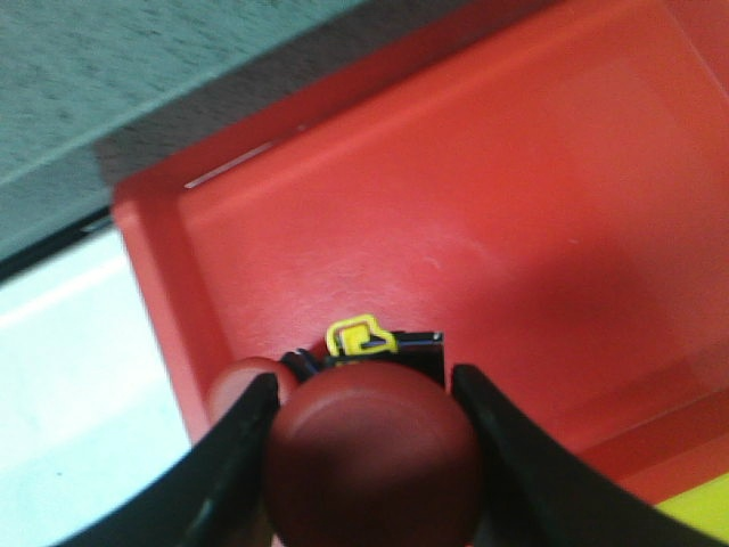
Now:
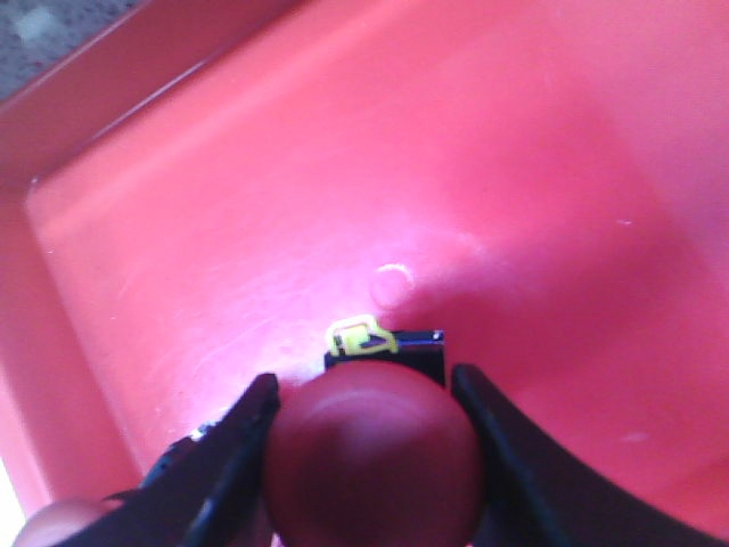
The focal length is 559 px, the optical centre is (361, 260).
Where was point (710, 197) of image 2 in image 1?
[624, 230]
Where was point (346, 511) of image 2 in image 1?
moved
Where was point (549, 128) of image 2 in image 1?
[530, 182]
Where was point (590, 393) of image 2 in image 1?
[546, 345]
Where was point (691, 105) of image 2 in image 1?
[616, 175]
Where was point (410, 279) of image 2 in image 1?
[437, 268]
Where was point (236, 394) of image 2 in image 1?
[316, 336]
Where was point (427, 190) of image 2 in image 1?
[452, 214]
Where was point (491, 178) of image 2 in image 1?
[493, 209]
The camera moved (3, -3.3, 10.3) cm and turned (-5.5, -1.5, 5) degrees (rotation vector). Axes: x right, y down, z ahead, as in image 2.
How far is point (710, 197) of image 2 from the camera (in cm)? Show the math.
Match in image 1: (624, 230)
Lens distortion: small
With the camera's turn undone = (624, 230) rotated by (5.5, 1.5, -5) degrees = (639, 151)
Disparity in x = 639 - 710 = -71 px
Pixels from centre = 639 - 361 = 278 px
Depth = (focal length * move right - pixels from centre * move ahead) / disparity = (559 * 3 - 278 * 10.3) / (-71) = (1677 - 2863.4) / (-71) = -1186.4 / (-71) = 16.7 cm
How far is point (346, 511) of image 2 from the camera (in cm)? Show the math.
Match in image 1: it moved, so can't triangulate
Estimated depth ≈ 8.4 cm
